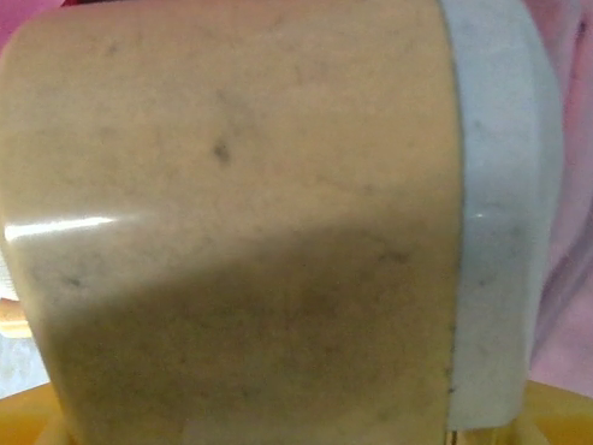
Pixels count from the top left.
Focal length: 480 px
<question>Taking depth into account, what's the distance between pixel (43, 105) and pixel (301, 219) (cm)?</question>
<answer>They're about 3.1 cm apart.</answer>
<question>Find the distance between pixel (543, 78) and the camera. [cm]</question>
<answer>5.1 cm from the camera.</answer>
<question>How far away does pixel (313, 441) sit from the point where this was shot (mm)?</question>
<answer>63 mm, roughly.</answer>
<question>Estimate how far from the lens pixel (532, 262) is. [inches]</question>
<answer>2.0 in, roughly.</answer>
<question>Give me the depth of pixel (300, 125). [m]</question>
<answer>Approximately 0.050 m.</answer>
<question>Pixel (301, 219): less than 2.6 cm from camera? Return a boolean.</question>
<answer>False</answer>
